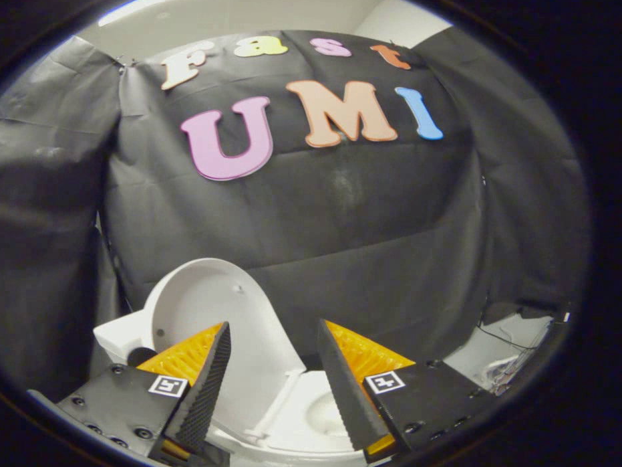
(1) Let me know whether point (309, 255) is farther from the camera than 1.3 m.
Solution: No
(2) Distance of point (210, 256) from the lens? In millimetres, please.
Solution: About 602 mm
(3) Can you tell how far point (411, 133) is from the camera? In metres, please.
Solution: About 0.665 m
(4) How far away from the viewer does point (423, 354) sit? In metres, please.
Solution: About 0.695 m
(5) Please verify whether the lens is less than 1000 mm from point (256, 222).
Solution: Yes
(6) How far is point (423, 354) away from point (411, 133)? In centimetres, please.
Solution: About 98.6 cm
